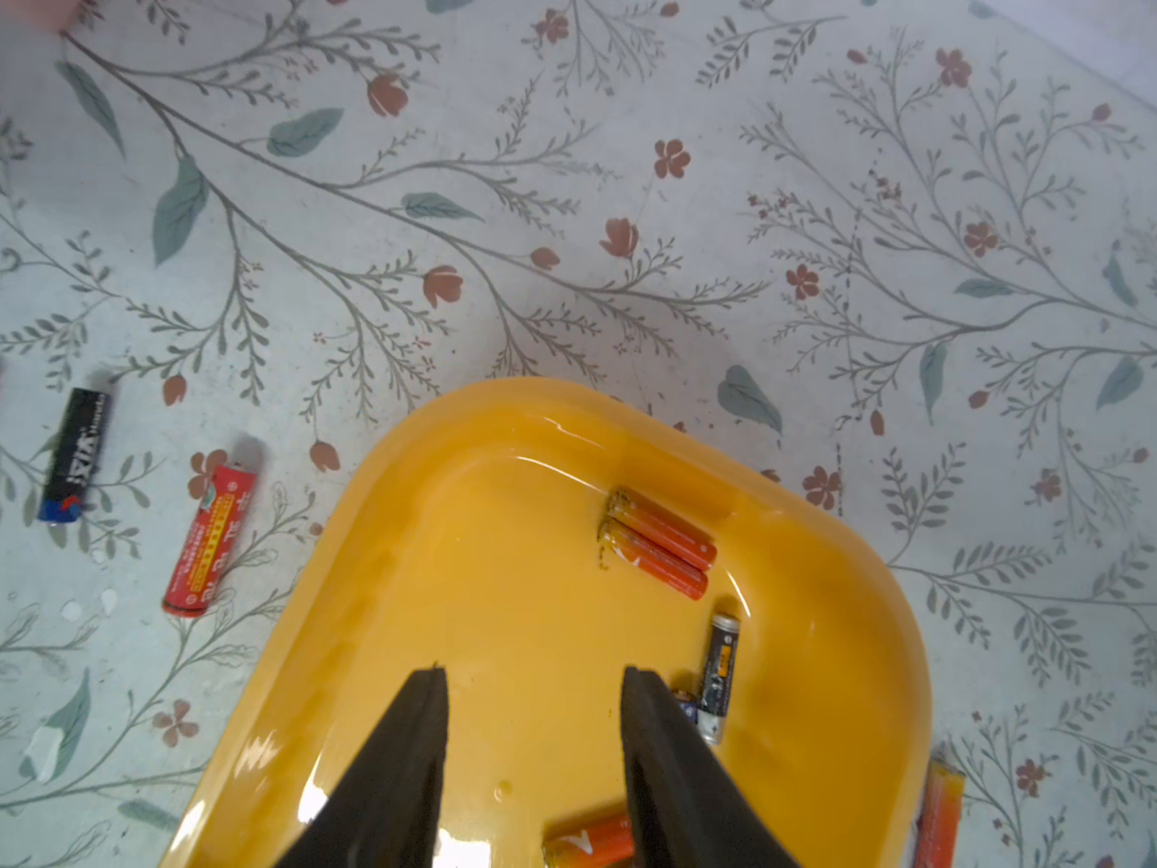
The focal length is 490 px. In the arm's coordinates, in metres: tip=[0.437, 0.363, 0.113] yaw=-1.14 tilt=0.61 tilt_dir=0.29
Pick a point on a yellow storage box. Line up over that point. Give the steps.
Yellow storage box: pixel (489, 573)
Where the gripper would land: (510, 605)
Error right in the image ≈ -0.008 m
Error up in the image ≈ 0.011 m
Image right, in the arm's axes = (cos(yaw), sin(yaw)) = (cos(-1.14), sin(-1.14)) = (0.418, -0.909)
Image up, in the arm's axes = (-sin(yaw), cos(yaw)) = (0.909, 0.418)
Move = error right · image right + error up · image up = -0.008 · (0.418, -0.909) + 0.011 · (0.909, 0.418) = (0.007, 0.012) m
Goal = tip + move = (0.437, 0.363) + (0.007, 0.012) = (0.444, 0.375) m
Distance to move = √(0.007² + 0.012²) = 0.014 m
Lined up to begin with (within 0.02 m)? 0.014 < 0.02, so yes
